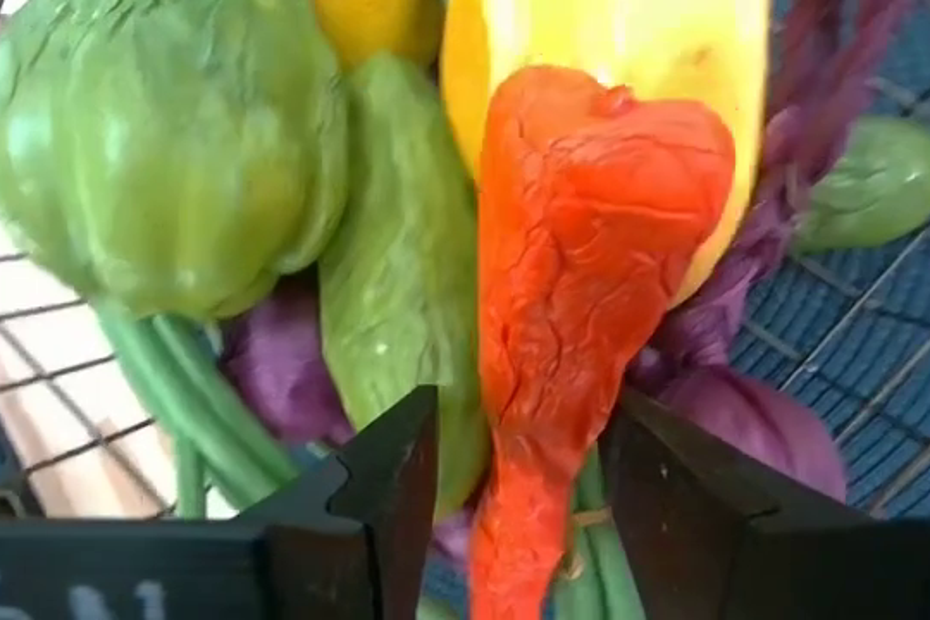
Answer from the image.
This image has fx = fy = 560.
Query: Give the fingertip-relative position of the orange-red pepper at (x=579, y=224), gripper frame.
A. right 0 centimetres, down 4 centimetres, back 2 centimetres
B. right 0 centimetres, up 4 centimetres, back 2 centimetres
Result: B
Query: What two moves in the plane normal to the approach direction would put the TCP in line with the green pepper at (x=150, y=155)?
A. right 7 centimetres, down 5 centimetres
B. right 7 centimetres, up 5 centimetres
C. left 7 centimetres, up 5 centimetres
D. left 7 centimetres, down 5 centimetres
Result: C
